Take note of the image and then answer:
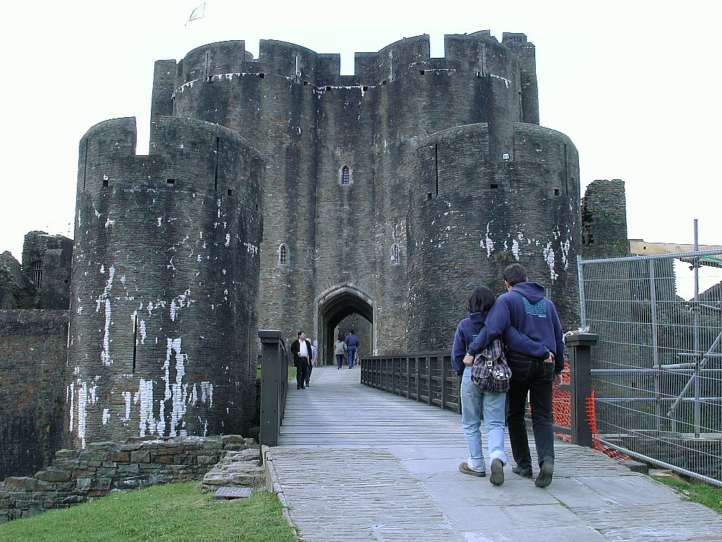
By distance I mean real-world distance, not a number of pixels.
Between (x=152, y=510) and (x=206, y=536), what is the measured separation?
67.6 inches

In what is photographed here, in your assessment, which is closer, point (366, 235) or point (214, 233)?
point (214, 233)

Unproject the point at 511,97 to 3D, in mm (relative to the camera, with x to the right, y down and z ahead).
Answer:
(5142, -5912, 26969)

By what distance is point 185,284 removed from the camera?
15.5 metres

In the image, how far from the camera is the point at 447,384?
1180cm

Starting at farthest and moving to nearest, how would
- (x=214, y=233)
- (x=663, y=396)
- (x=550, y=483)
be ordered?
1. (x=214, y=233)
2. (x=663, y=396)
3. (x=550, y=483)

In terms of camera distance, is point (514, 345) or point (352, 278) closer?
point (514, 345)

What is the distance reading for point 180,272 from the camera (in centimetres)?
1552

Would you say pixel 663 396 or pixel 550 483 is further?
pixel 663 396

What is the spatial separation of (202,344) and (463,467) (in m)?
10.5

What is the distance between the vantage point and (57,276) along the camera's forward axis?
941 inches

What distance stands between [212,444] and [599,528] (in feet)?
24.6

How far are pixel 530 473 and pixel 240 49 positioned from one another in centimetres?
2371

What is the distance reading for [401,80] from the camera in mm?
26641

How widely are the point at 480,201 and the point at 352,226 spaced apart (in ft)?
37.7

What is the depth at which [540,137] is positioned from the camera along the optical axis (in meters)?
16.4

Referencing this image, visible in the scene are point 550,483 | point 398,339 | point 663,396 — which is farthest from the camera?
point 398,339

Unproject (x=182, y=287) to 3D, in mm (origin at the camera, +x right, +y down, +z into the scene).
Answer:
(-3507, 325, 15492)

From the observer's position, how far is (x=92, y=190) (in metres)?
16.0

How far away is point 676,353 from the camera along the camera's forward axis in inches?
303

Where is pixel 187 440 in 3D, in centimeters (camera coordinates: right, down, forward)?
(-246, 239, 1117)

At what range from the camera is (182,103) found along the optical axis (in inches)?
1067

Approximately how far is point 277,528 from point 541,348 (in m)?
2.17
